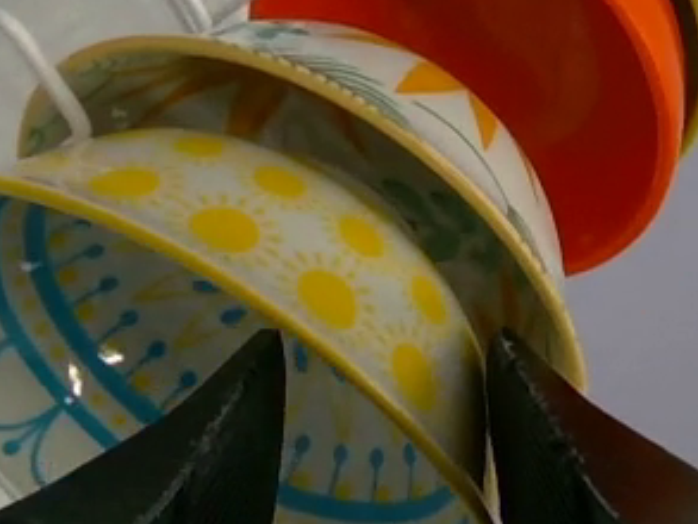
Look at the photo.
Q1. Has the spot at pixel x=468, y=279 got more than 270 mm of space between it and the camera? Answer in JSON.
A1. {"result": false}

Q2. Find the depth of the cream bowl at x=208, y=267. Report lengths in millimetres. Answer in JSON.
A2. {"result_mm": 123}

Q3. Is the spot at pixel x=344, y=165 nearer to the camera than the spot at pixel x=198, y=339, or the other way round? Answer in JSON.
A3. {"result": "spot at pixel x=344, y=165"}

